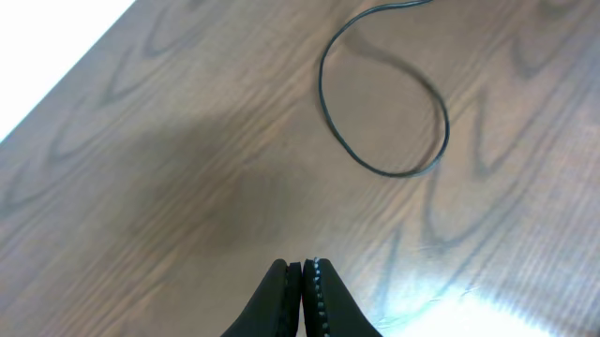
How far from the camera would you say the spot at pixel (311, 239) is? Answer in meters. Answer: 0.339m
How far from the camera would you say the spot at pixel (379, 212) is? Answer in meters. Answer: 0.337m
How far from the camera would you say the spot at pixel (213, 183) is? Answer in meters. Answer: 0.377m
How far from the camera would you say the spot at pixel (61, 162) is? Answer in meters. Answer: 0.419m
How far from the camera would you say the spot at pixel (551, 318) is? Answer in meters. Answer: 0.284m
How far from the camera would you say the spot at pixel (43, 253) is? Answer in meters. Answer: 0.381m
